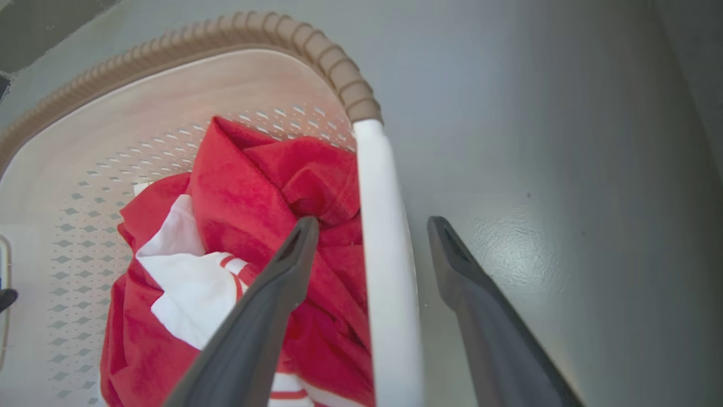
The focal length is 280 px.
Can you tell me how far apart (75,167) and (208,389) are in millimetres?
241

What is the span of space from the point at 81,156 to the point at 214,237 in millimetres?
131

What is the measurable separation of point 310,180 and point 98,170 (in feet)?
0.59

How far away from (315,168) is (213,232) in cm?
7.0

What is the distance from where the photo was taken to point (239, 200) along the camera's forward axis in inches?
6.28

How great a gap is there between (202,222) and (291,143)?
0.229 feet

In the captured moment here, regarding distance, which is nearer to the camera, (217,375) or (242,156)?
(217,375)

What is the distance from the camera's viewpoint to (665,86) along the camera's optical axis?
0.16 m

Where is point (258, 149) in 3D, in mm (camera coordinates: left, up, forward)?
(64, 33, 170)

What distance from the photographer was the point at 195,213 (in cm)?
16.1

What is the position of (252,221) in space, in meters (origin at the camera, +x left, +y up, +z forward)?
(0.062, -0.011, 0.156)

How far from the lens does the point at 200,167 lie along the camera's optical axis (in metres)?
0.17

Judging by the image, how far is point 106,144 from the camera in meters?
0.19

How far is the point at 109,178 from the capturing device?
218 mm

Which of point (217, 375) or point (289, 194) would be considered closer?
point (217, 375)

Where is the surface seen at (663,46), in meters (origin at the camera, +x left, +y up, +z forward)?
(-0.186, 0.096, 0.158)

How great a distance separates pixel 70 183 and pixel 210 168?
5.62 inches

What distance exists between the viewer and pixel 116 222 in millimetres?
236

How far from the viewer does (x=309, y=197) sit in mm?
169

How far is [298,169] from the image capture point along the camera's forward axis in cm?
17.0
